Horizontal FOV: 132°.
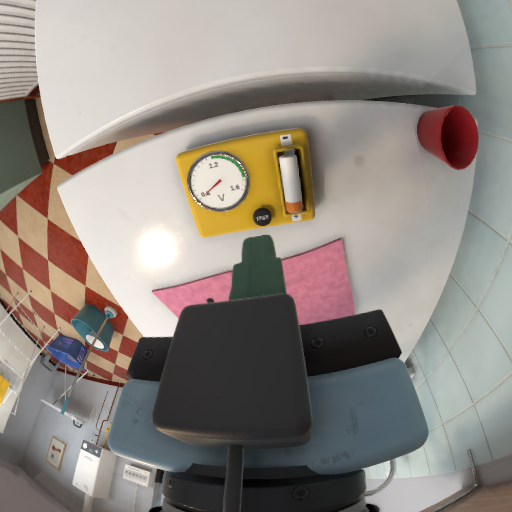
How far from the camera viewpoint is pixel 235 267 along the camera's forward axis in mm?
124

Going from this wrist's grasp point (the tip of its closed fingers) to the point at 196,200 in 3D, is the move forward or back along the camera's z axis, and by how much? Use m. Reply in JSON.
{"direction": "forward", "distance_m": 0.039}

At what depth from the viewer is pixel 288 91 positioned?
26.8 centimetres

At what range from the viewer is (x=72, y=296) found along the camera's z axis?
154.5cm

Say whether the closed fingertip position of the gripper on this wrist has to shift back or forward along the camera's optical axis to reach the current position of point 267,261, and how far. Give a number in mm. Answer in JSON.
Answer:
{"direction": "back", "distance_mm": 36}

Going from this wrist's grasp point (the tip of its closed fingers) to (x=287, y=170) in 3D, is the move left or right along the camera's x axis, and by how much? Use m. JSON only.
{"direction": "right", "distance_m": 0.022}

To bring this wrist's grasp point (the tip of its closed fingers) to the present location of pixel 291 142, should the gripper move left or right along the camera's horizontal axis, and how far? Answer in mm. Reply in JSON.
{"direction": "right", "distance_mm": 27}

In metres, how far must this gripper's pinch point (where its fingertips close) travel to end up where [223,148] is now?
0.096

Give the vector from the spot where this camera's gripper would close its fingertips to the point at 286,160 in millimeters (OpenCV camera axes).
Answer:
(20, -72, 3)

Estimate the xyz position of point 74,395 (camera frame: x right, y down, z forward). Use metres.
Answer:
(-3.069, 2.359, 2.334)

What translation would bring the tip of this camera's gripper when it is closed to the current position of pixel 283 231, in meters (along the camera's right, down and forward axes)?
(0.027, -0.025, 0.086)

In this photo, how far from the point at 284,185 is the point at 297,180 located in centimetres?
1.2

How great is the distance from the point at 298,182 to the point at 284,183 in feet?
0.038

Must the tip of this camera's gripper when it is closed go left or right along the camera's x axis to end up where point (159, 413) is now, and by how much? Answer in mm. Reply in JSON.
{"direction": "left", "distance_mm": 22}

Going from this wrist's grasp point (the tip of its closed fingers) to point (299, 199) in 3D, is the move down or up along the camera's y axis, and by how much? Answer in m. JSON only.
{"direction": "up", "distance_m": 0.045}

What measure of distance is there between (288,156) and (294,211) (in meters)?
0.047

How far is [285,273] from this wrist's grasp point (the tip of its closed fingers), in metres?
0.120

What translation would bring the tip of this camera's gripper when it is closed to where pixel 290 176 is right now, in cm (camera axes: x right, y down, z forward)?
(2.4, -6.1, 1.0)

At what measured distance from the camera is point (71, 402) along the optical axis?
2.211 metres

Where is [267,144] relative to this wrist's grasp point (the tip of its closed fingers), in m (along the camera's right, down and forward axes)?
(0.006, -0.091, 0.013)
